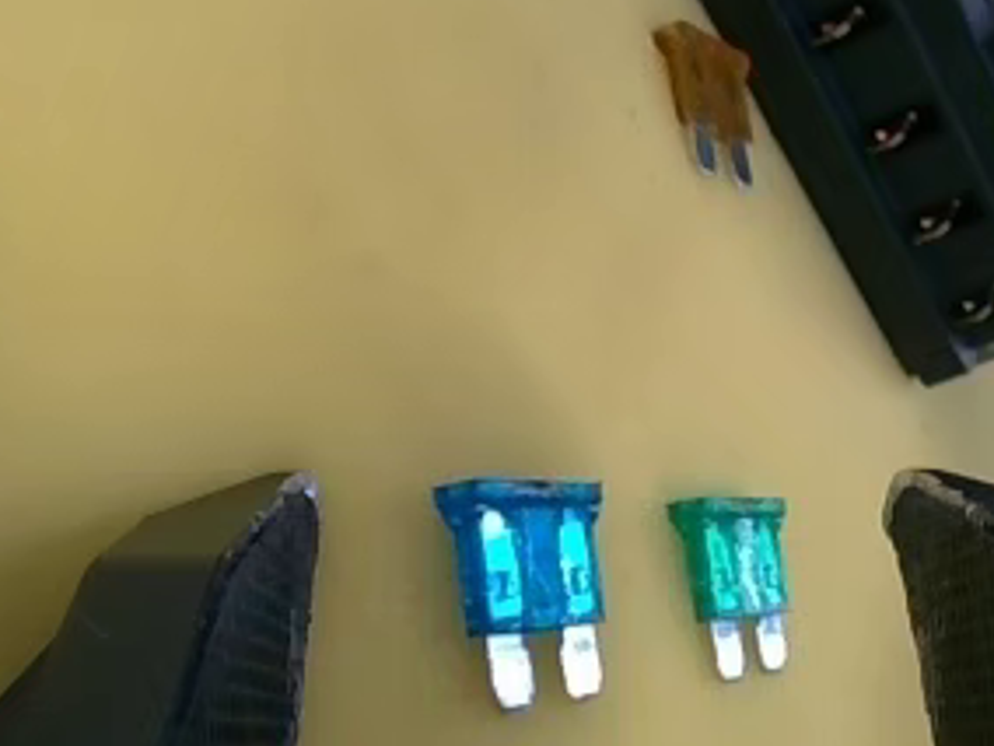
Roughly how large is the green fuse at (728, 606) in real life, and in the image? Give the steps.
Actual size ~ 1.8 cm
Endpoints: (728, 499), (728, 677)
Size in the image = 677 - 499 = 178 px
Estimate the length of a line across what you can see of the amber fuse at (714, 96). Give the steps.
Actual size ~ 2.1 cm
Endpoints: (692, 24), (742, 184)
Size in the image = sqrt((742 - 692)**2 + (184 - 24)**2) = 168 px
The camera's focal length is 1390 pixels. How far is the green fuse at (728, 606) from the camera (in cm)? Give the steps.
Depth = focal length * actual size / size in the image = 1390 * 1.8 / 178 = 14.1 cm
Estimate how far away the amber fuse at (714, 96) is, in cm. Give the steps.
Depth = focal length * actual size / size in the image = 1390 * 2.1 / 168 = 17.4 cm
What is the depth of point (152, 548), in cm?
7.7
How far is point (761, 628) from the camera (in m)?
0.14
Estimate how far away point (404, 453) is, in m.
0.11
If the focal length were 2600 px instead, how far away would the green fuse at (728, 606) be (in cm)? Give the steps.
Depth = focal length * actual size / size in the image = 2600 * 1.8 / 178 = 26.3 cm
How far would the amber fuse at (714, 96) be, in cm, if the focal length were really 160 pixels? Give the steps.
Depth = focal length * actual size / size in the image = 160 * 2.1 / 168 = 2.0 cm
